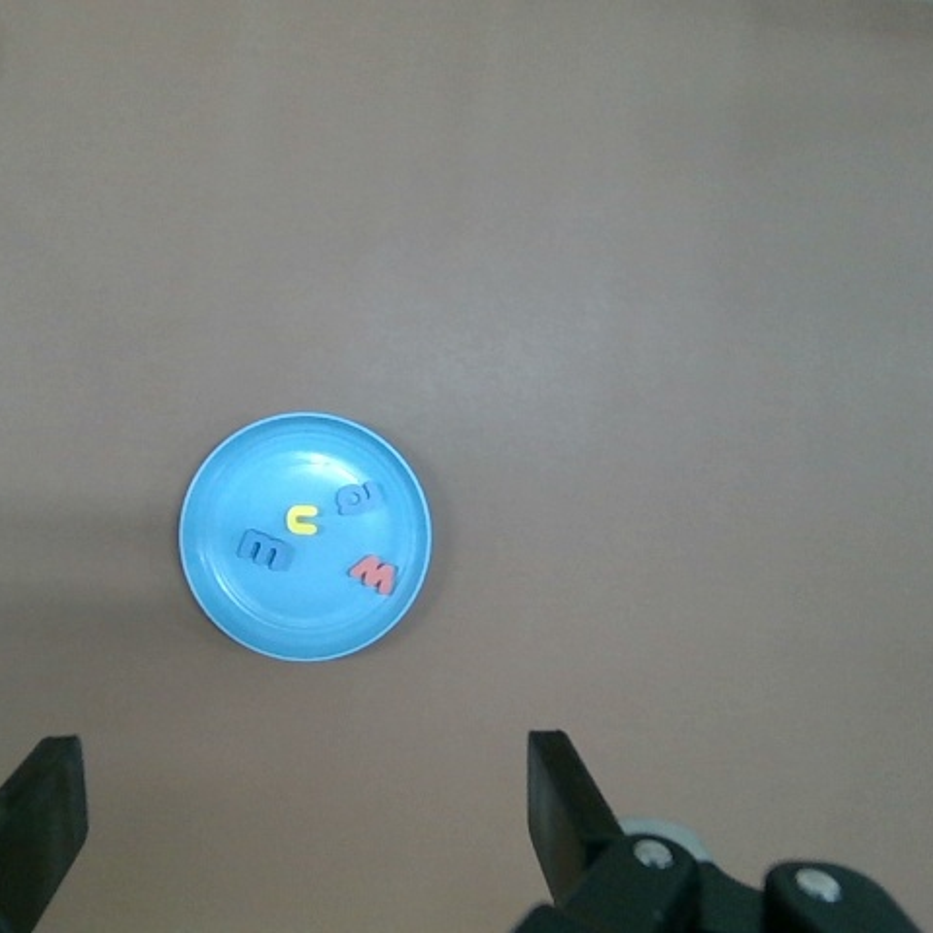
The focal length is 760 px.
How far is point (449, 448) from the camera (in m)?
0.613
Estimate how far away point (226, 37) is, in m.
0.593
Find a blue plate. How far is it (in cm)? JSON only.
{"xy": [304, 514], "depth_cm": 60.7}
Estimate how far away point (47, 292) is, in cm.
60.4
